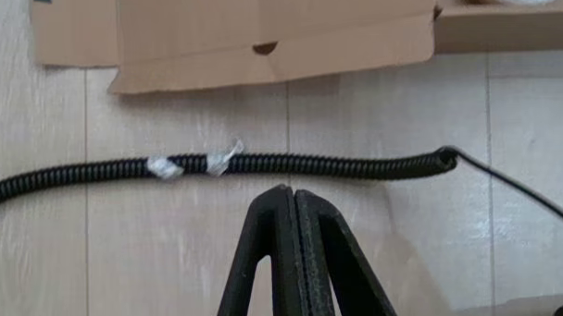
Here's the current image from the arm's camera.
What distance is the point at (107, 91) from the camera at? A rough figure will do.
~64 centimetres

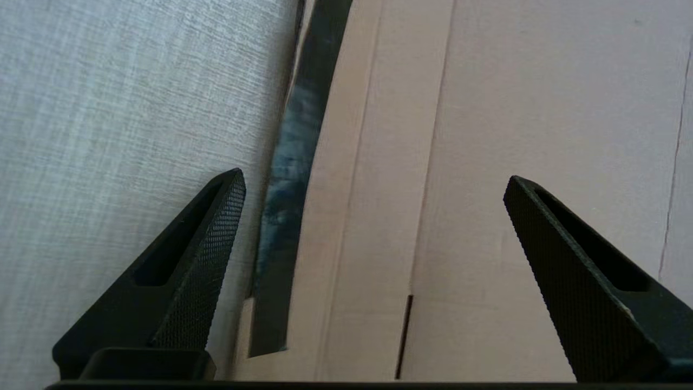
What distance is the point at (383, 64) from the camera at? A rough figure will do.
~17 centimetres

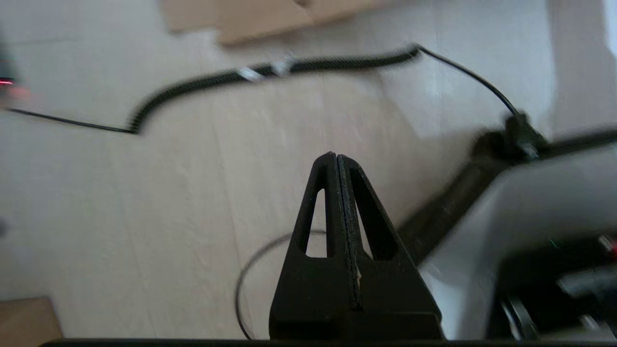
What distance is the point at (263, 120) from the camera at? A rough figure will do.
~59 centimetres

